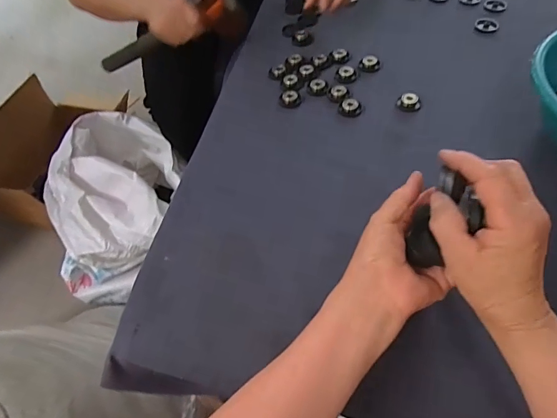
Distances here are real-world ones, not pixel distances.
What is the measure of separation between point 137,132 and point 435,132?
0.743 m

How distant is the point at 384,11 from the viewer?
743mm

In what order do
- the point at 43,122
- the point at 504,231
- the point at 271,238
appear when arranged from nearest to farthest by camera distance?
the point at 504,231, the point at 271,238, the point at 43,122

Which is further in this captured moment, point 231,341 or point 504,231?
point 231,341

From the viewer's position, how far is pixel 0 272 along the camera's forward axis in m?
1.136

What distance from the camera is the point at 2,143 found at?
1213mm

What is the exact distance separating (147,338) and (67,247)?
0.565 meters

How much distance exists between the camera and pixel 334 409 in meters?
0.314

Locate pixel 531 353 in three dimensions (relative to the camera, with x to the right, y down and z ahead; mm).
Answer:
(168, 96, 281)

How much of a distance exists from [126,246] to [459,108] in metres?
0.657

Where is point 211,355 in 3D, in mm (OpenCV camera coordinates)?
(-67, 147, 414)

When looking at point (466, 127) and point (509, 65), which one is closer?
point (466, 127)

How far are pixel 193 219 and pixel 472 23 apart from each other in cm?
57.9

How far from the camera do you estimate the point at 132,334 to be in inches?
15.81

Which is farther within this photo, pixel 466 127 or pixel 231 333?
pixel 466 127

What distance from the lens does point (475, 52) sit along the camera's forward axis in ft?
2.090

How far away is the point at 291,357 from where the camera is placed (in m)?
0.323

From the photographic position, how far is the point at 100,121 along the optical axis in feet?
3.225

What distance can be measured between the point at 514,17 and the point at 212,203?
2.009ft

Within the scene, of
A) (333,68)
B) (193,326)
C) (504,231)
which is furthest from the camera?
(333,68)

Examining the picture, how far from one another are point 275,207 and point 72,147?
0.628m

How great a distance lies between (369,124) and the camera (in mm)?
570

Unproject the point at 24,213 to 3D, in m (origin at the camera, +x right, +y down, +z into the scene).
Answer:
(-0.741, 0.013, 1.168)
